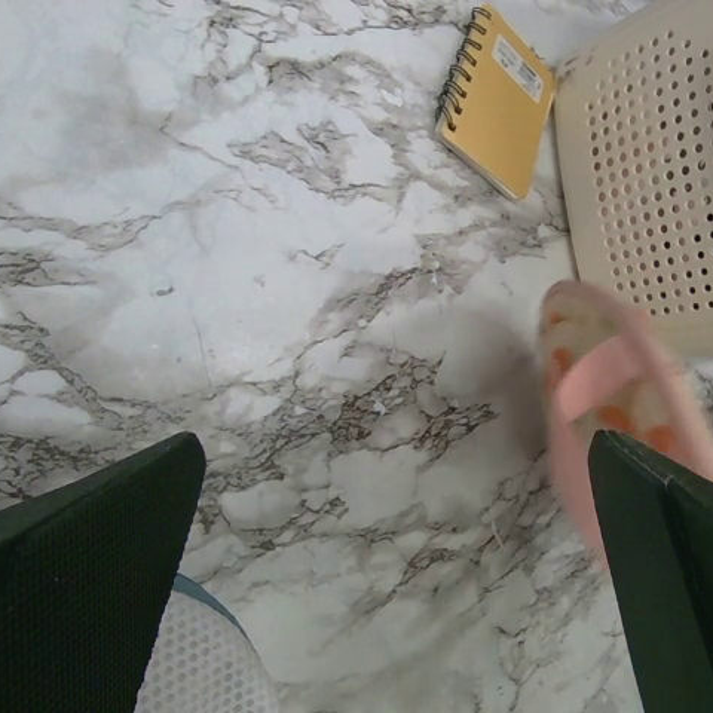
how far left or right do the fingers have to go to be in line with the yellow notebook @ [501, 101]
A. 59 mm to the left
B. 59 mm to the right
B. 59 mm to the right
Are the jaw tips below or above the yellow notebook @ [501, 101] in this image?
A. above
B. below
B. below
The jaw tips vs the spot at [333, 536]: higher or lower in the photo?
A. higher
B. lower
A. higher
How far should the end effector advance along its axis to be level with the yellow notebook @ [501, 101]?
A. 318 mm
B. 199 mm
A. 318 mm
